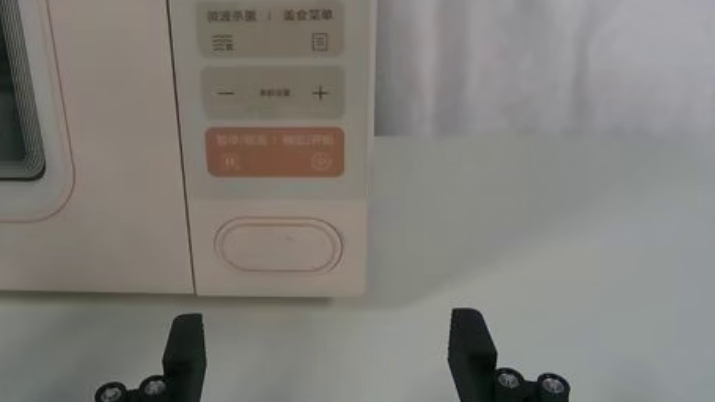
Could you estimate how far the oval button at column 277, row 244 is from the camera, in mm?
280
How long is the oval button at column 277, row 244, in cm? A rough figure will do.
6
